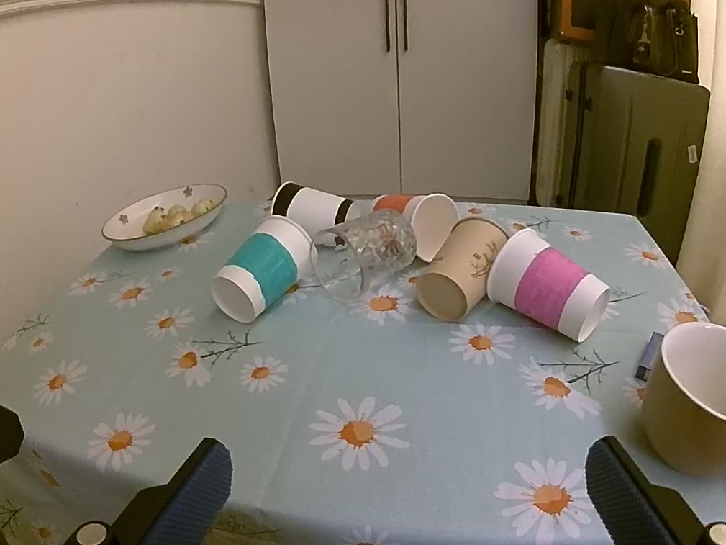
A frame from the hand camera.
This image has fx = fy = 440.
Which way must the orange-banded cup at pixel [420, 219] move to reach the teal-banded cup at pixel [260, 277], left or right?
A: left
B: right
Answer: A
Which way sideways should the pink-banded cup at pixel [547, 283] move so that it sits halfway across the photo horizontally?
A: right
B: left
Answer: B
is the plain tan paper cup at pixel [459, 279] too wide for a gripper opening of 3 centimeters?
A: No
B: Yes
Answer: B
Which way, left or right, should the black-banded cup at pixel [311, 205] be dragged across the image to reach the orange-banded cup at pixel [420, 219]?
A: right
B: left
Answer: A
Which way, left or right, should the teal-banded cup at pixel [260, 277] be dragged across the image to reach the plain tan paper cup at pixel [459, 279]?
A: right
B: left
Answer: A
